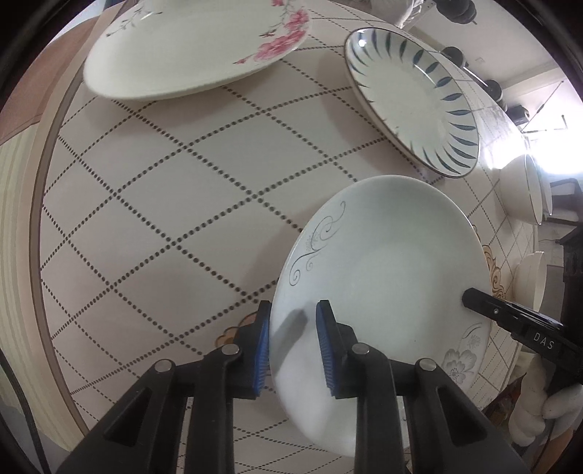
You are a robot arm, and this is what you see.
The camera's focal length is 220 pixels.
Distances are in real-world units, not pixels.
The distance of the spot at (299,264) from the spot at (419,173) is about 174 millimetres.
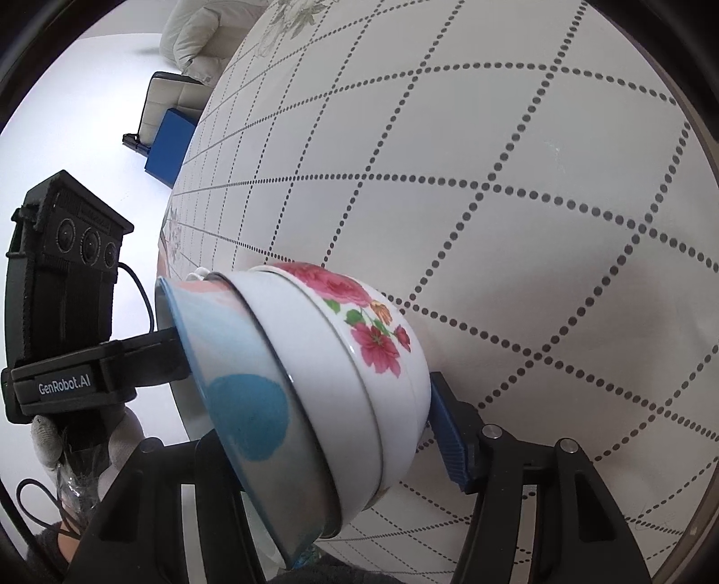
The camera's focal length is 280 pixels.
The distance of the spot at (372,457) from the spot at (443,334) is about 62 millimetres.
